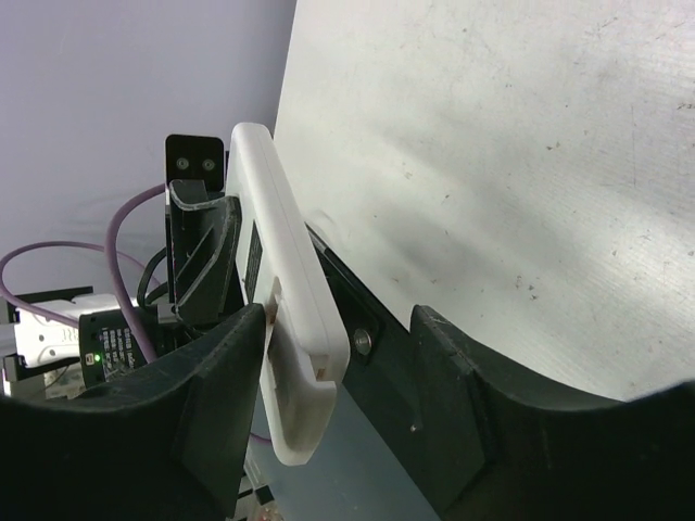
I'd like the distance from the camera to the remote control at (285, 282). Don't use digits. fifteen centimetres
Identify the one closer to the camera: the surface at (288, 456) or the surface at (160, 305). the surface at (288, 456)
Find the distance between the surface at (279, 313) and the camera. Don't use digits. fifteen centimetres
depth of the surface at (375, 166)
Don't use digits. forty-five centimetres
Find the depth of the surface at (84, 224). Don't use digits. sixty-one centimetres
What is the depth separation between the surface at (510, 416) and the surface at (399, 373), the farther of the two? Don't use digits. thirty-nine centimetres
